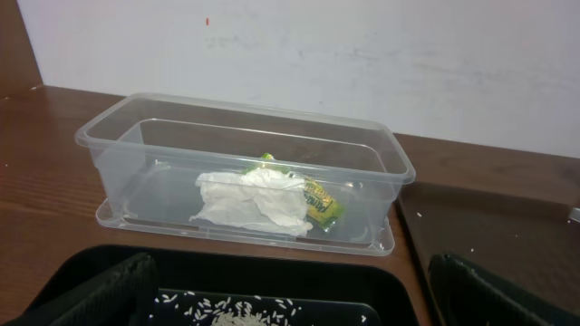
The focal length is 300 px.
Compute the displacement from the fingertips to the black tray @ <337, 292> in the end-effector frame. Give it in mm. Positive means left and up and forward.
(-41, -148, 115)
